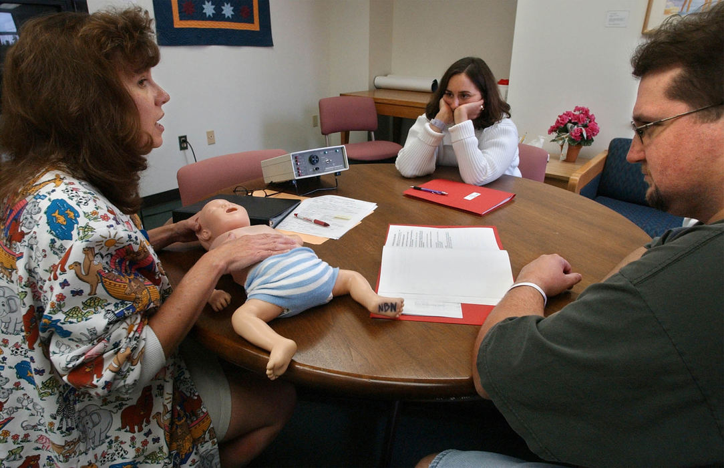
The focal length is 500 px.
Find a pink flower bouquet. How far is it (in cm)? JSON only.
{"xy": [575, 128], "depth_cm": 297.5}
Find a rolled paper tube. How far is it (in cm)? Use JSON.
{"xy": [406, 83], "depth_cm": 448.0}
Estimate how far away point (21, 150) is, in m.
1.12
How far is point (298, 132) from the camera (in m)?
4.79
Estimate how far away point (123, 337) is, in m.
1.04
